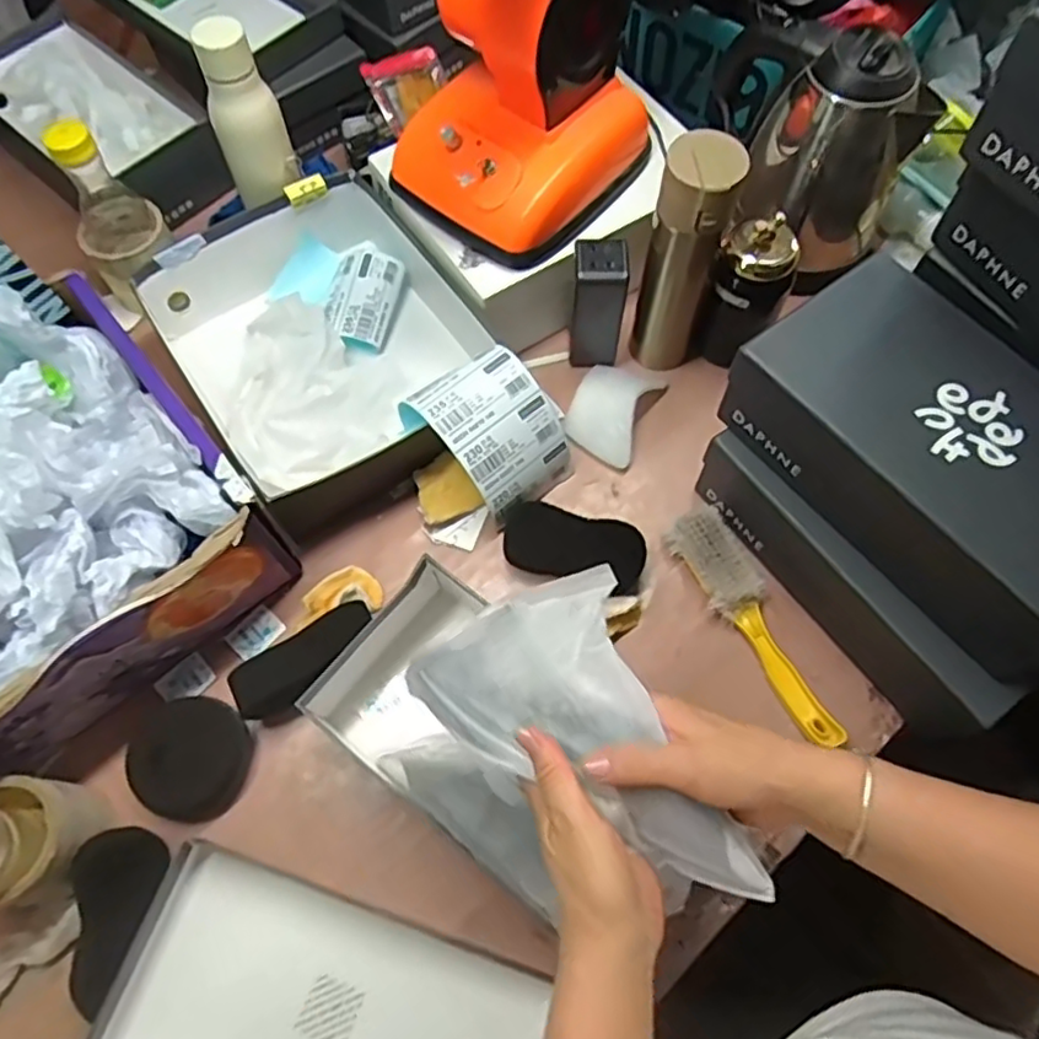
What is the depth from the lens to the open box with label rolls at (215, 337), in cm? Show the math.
Edges: (243, 213), (412, 475)
Actual size across the view: about 31.7 cm
Size in pixels = sqrt((412 - 243)^2 + (475 - 213)^2) = 312 px
Focal length: about 730 px
Distance = focal length * actual size / size in pixels = 730 * 31.7 / 312 = 74.2 cm
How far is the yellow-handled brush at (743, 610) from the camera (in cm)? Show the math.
Edges: (682, 515), (848, 744)
Actual size across the view: about 24.6 cm
Size in pixels = sqrt((848 - 682)^2 + (744 - 515)^2) = 283 px
Distance = focal length * actual size / size in pixels = 730 * 24.6 / 283 = 63.5 cm
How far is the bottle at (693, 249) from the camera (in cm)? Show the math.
Edges: (718, 130), (641, 364)
Actual size across the view: about 22.5 cm
Size in pixels = sqrt((718 - 641)^2 + (364 - 130)^2) = 246 px
Distance = focal length * actual size / size in pixels = 730 * 22.5 / 246 = 66.8 cm
